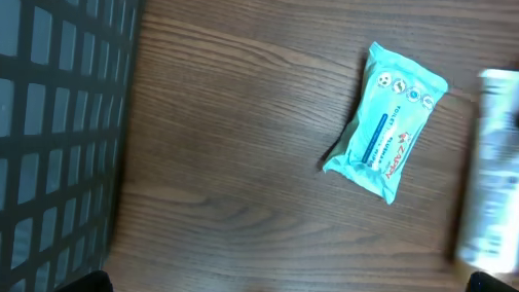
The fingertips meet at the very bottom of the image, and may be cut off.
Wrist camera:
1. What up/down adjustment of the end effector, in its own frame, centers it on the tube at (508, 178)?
71 mm down
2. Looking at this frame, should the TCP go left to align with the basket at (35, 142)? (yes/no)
yes
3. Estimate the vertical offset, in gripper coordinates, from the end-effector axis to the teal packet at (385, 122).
21 mm down
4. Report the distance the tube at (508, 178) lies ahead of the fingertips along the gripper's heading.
around 211 mm
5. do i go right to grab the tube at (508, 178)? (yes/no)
yes
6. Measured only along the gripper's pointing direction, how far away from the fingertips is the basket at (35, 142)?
around 95 mm
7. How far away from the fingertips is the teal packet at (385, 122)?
around 242 mm
